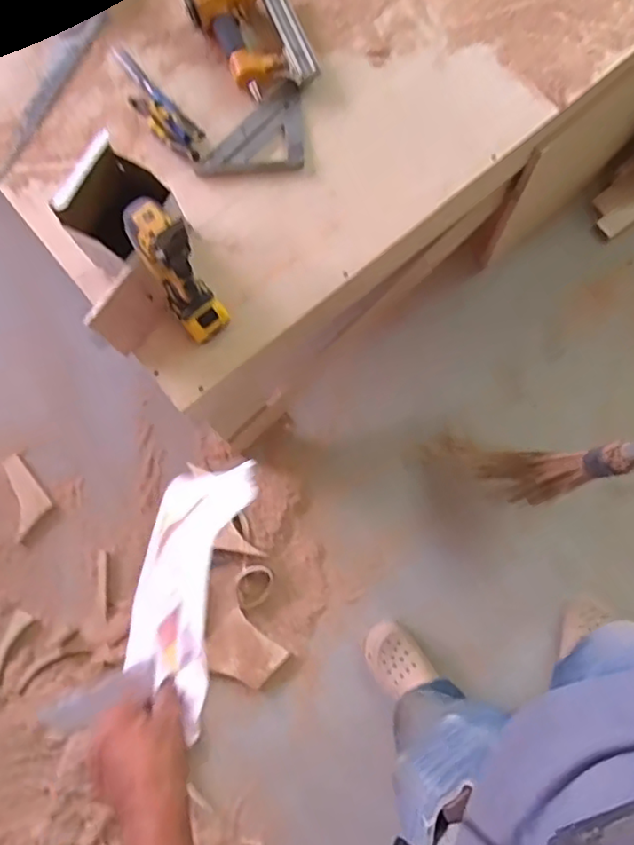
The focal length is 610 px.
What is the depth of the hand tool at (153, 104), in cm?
100.0
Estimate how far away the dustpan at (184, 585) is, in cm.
72.2
